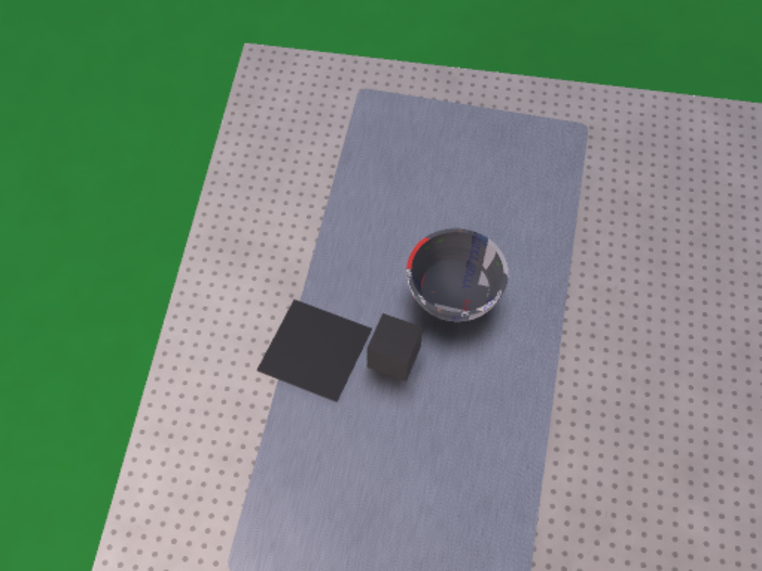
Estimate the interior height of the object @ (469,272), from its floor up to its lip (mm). 32
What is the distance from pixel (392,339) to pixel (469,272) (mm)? 125
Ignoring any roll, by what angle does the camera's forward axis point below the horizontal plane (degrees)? 60
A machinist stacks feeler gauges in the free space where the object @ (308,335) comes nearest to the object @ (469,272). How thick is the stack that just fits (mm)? 50
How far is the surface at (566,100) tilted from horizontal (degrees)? 0
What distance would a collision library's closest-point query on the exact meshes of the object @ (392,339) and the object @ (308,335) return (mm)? 10
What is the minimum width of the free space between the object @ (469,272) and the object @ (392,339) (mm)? 22
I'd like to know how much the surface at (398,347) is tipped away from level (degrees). 0
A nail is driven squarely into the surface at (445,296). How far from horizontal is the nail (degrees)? 90
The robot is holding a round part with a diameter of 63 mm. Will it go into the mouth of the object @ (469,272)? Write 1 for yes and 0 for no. 1
